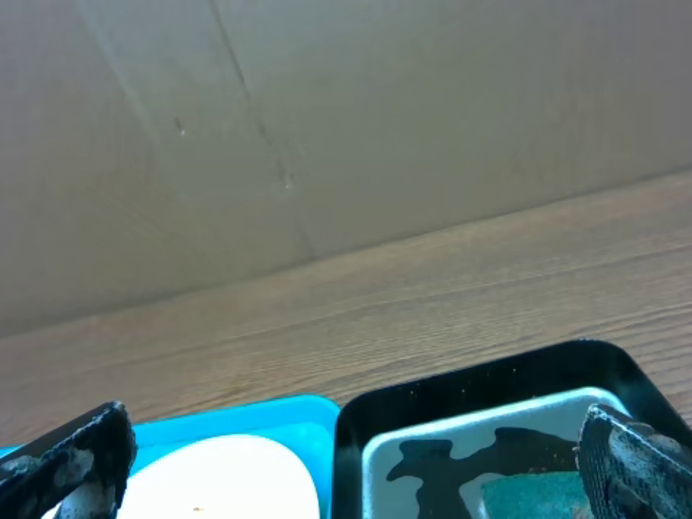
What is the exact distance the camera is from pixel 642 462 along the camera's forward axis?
0.244 feet

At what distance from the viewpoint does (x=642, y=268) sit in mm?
413

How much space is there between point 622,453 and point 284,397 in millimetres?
366

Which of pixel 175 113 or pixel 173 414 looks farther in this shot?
pixel 175 113

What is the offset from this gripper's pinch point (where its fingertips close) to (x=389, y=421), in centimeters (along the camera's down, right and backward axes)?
(7.9, 3.0, -23.3)

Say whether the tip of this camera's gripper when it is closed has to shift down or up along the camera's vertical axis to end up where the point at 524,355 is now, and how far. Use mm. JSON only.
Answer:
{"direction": "down", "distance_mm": 29}

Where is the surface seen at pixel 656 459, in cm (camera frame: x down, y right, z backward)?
(3.1, 4.8, -7.1)

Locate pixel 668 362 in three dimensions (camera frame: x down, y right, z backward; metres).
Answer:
(0.071, 0.221, -0.314)

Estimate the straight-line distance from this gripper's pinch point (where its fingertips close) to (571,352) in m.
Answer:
0.26

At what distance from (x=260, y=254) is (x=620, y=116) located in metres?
0.48

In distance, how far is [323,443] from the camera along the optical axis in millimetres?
350

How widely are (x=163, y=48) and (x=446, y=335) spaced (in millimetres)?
456

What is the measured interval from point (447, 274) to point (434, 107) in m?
0.20

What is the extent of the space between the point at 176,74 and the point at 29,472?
0.57 m

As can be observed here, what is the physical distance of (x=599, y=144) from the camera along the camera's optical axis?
54.2 centimetres

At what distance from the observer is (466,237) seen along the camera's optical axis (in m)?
0.58

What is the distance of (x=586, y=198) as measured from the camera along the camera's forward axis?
0.57 meters

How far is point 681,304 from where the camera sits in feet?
1.17

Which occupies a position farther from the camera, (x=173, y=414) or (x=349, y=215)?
(x=349, y=215)

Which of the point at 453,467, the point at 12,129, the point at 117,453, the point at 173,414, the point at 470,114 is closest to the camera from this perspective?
the point at 117,453

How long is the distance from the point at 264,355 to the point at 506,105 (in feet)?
1.28

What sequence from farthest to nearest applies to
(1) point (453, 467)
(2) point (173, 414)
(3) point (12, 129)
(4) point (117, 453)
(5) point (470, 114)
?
(3) point (12, 129), (5) point (470, 114), (2) point (173, 414), (1) point (453, 467), (4) point (117, 453)

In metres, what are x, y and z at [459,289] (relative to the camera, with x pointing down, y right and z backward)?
(0.030, 0.117, -0.483)

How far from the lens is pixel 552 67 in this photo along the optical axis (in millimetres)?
508

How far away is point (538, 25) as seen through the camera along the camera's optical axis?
0.49 meters

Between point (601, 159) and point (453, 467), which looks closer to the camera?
point (453, 467)

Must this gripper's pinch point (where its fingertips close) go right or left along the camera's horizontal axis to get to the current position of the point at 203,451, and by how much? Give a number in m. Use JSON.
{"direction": "left", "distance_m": 0.109}
